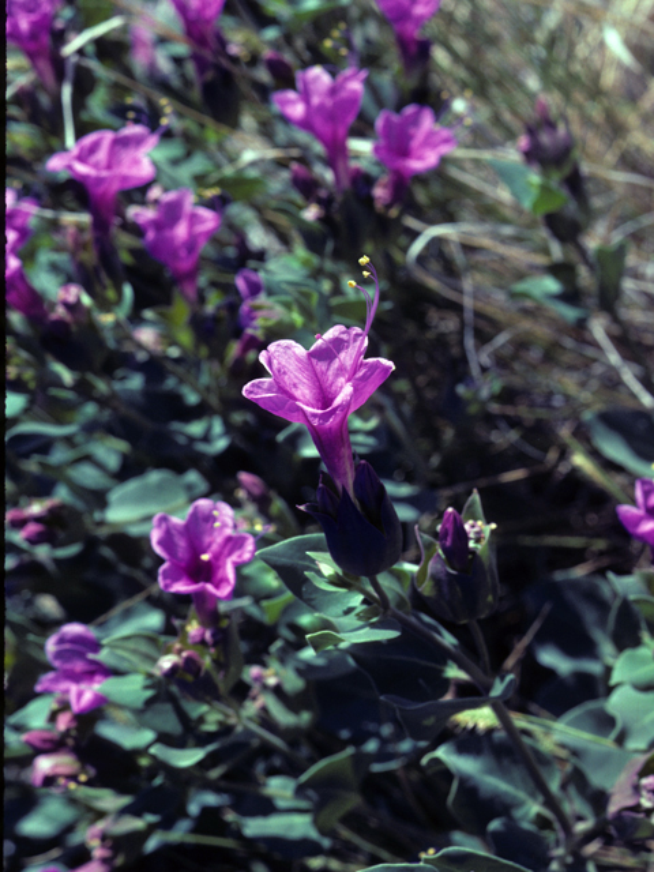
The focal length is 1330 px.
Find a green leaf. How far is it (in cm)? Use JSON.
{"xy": [492, 778], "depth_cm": 39.9}
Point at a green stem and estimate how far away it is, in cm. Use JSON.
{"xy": [480, 646], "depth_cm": 35.7}
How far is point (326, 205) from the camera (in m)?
0.467
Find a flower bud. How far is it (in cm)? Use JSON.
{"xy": [459, 568], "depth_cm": 34.2}
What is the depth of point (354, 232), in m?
0.461
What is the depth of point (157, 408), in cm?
50.3
